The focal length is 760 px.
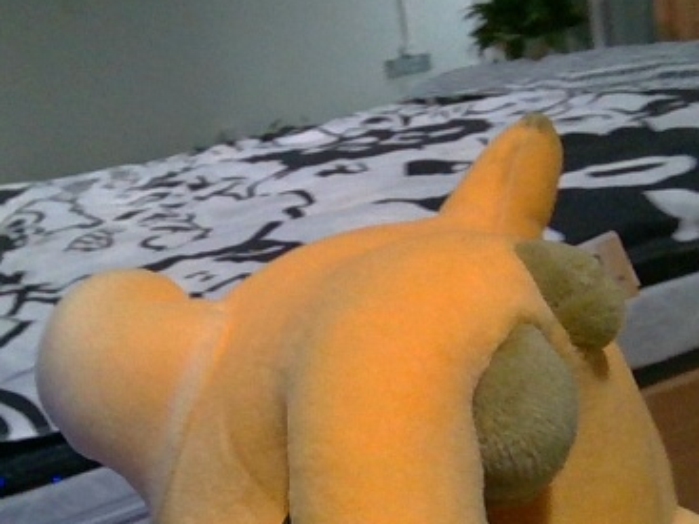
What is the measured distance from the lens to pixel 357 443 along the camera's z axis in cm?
7.3

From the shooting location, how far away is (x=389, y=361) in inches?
3.10

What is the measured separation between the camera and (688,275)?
474 mm

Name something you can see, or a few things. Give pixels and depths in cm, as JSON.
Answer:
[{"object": "plush animal", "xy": [400, 410], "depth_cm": 7.5}]

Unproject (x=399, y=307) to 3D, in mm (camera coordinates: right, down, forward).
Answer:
(5, 5, 84)

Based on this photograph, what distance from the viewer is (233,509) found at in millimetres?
113

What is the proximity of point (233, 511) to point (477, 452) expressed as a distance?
49 mm

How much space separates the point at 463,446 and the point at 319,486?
0.61 inches

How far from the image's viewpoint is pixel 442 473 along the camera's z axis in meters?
0.073

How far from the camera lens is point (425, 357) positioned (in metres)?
0.080

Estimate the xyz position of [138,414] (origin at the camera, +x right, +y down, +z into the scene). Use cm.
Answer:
(-4.2, 3.0, 14.7)

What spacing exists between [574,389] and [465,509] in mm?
29

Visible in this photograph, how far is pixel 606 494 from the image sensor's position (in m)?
0.113

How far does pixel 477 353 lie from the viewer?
0.084 metres

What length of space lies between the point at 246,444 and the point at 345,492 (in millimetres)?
47
